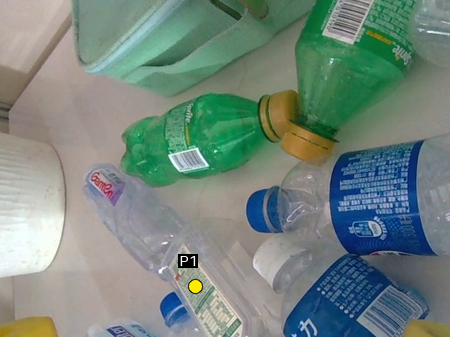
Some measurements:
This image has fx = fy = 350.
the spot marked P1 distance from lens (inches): 9.2
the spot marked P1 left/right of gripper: left
